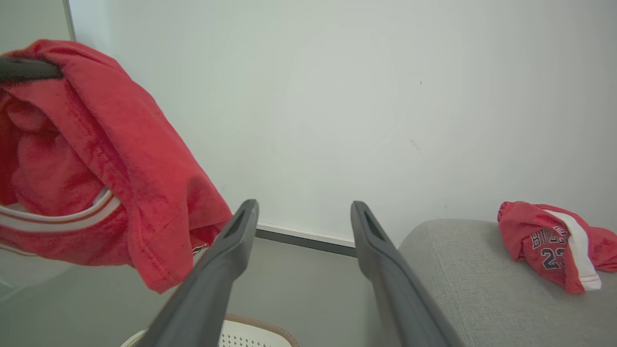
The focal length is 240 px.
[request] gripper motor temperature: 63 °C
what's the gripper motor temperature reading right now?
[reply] the gripper motor is reading 63 °c.
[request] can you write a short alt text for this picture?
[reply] a gripper's view of a plain room with red clothing on both sides and a white perforated container below.
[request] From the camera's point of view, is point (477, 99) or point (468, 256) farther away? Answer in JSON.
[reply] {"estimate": "point (477, 99)"}
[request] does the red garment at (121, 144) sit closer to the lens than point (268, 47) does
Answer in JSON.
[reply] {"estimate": true}
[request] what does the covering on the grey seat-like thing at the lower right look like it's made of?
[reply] woven fabric
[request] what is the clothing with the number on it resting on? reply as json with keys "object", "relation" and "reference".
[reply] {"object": "numbered clothing", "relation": "on", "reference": "grey upholstered surface"}
